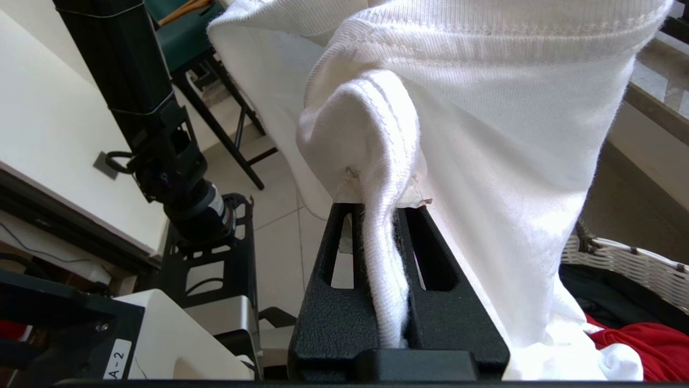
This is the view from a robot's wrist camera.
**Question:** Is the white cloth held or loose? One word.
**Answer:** Held

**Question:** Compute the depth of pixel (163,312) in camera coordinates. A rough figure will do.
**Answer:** About 11 inches.

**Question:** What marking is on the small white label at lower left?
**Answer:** The label is marked "A-2".

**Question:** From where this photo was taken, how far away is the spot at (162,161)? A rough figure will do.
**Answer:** About 18 inches.

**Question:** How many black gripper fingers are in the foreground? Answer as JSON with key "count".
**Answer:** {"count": 2}

